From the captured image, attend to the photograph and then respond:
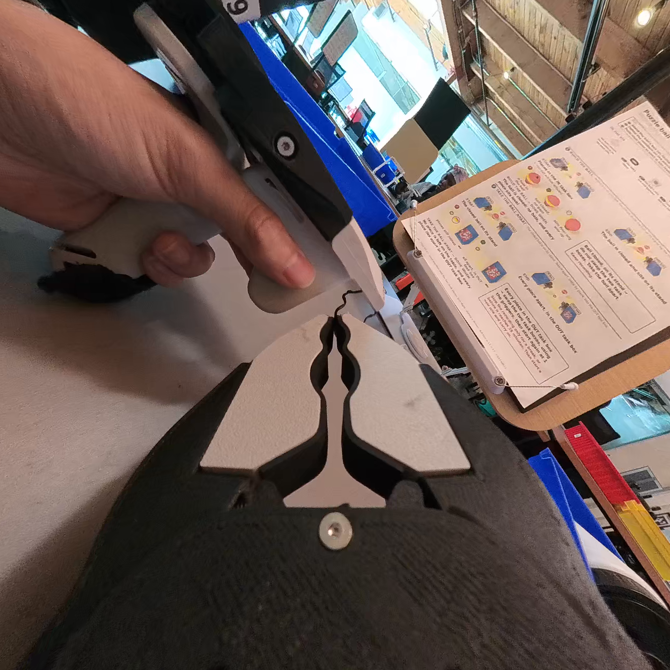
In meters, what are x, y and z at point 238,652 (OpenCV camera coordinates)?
(-0.013, 0.043, 0.038)

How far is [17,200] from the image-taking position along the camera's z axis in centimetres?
10.1

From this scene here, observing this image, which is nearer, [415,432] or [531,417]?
[415,432]

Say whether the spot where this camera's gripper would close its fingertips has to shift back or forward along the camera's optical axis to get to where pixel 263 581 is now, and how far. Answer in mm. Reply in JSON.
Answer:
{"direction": "back", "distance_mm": 101}

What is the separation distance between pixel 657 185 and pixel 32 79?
0.64 meters

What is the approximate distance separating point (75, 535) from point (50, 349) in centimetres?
7.2

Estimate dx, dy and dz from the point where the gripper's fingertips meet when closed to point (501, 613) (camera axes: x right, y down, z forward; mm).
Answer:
(24, 49, -104)

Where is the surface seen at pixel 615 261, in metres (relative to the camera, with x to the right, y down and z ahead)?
(0.363, -0.095, 0.364)

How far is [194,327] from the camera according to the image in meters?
0.18

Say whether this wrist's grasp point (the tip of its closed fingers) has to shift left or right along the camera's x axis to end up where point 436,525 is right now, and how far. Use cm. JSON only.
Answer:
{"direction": "right", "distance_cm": 1.8}

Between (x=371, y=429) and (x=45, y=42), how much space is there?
139 mm

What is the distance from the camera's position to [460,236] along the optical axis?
0.39 meters

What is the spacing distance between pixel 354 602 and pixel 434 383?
0.06 metres

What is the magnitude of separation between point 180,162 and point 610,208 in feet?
1.73

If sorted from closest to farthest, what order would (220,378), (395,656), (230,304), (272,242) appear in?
1. (395,656)
2. (272,242)
3. (220,378)
4. (230,304)

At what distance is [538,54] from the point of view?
4.46m

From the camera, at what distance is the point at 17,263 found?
12.3cm

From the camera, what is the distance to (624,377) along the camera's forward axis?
0.34m

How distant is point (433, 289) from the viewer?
36.7 centimetres

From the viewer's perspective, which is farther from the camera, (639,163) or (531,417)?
(639,163)

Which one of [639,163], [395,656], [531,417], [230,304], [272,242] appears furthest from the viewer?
[639,163]

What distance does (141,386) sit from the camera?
5.33 inches

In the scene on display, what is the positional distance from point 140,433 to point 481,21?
24.781 ft

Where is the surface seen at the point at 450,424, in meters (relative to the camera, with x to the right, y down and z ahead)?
(0.031, 0.024, 0.075)

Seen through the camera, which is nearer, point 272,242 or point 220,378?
point 272,242

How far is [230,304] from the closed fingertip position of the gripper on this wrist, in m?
0.10

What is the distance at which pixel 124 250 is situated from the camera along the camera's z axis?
0.13m
